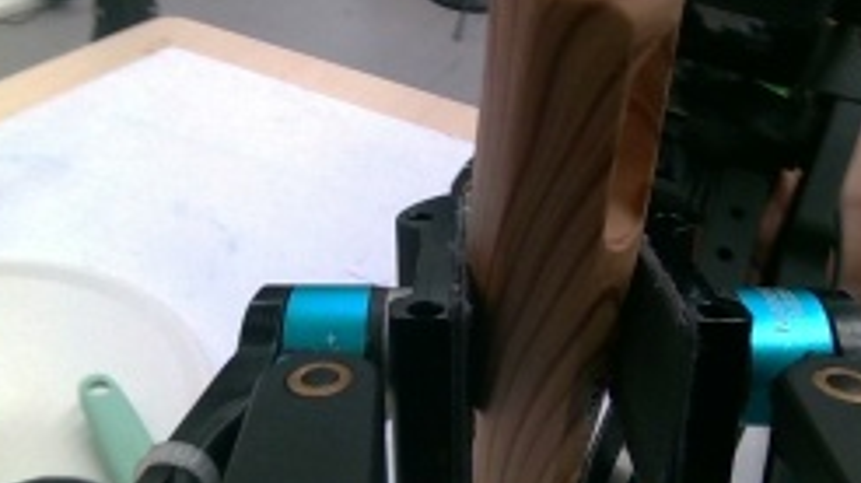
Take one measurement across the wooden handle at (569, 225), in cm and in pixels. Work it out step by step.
Physical size: about 1.9 cm
Edge pixels: (469, 211), (639, 235)
Size in pixels = sqrt((639 - 469)^2 + (235 - 211)^2) = 172 px
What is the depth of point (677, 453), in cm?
7.7
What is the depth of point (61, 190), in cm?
43.8
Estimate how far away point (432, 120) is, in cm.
61.1
